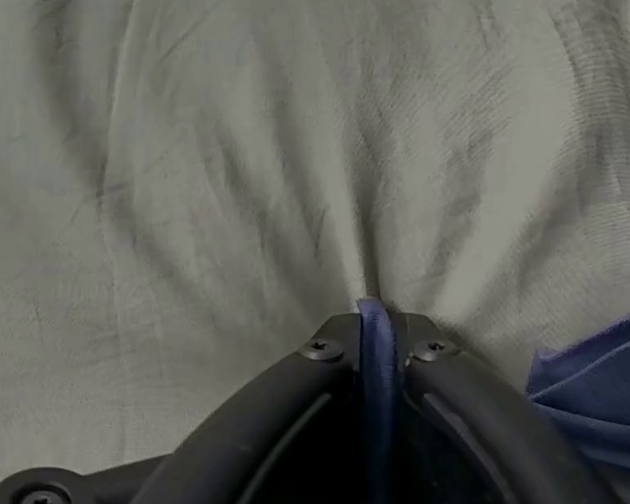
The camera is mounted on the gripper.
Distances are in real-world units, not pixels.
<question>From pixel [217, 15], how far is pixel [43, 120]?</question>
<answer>Around 6.6 centimeters.</answer>
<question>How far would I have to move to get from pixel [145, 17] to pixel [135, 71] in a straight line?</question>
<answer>Around 2.2 centimeters.</answer>
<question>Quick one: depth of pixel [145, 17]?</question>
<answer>Around 13.4 centimeters.</answer>
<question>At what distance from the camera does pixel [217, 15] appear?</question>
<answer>Around 13.2 centimeters.</answer>
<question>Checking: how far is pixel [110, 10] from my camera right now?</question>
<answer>Around 13.6 centimeters.</answer>
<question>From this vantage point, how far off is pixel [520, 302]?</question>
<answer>Around 11.6 centimeters.</answer>
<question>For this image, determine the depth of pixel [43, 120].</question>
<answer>Around 12.8 centimeters.</answer>
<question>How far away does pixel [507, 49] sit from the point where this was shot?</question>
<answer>Around 12.7 centimeters.</answer>
